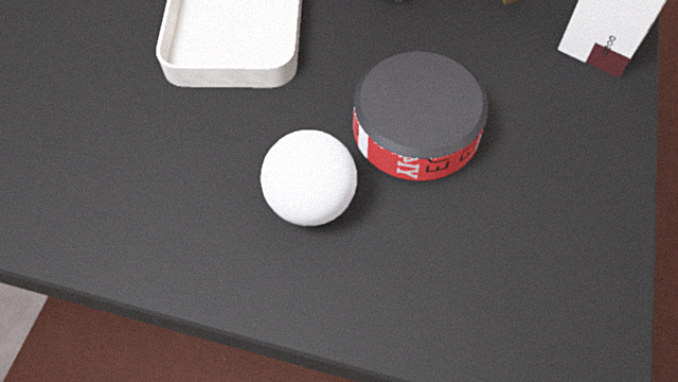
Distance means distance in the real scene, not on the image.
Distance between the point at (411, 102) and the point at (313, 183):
3.6 in
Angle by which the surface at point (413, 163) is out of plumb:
0 degrees
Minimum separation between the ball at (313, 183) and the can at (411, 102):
0.7 in
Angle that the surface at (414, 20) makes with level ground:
0 degrees
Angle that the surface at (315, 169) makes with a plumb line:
67 degrees
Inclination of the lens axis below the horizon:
60 degrees
